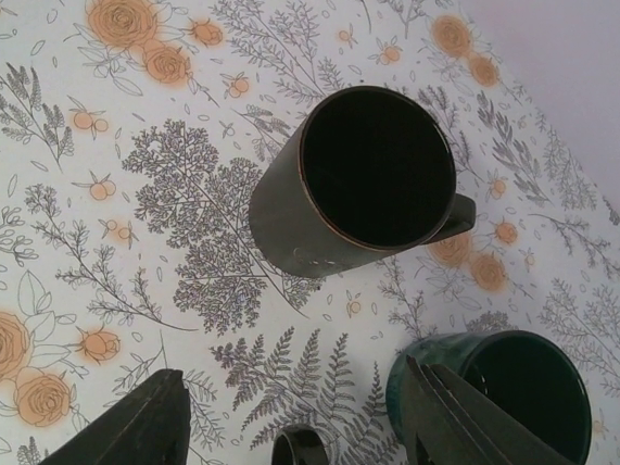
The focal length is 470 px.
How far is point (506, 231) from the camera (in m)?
0.37
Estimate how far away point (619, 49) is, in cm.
33.6
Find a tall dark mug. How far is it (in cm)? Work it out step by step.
Position in the image: (370, 186)
Edges: (249, 210), (449, 146)
Span in the image = sqrt((449 - 249)^2 + (210 - 146)^2) = 210 px
Real span: about 12.4 cm
Depth = focal length * real span / span in the image = 470 * 12.4 / 210 = 27.8 cm
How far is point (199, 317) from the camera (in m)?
0.29
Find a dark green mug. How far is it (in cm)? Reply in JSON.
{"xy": [513, 398], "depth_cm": 29.5}
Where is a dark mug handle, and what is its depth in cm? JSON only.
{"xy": [303, 461], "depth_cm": 21.7}
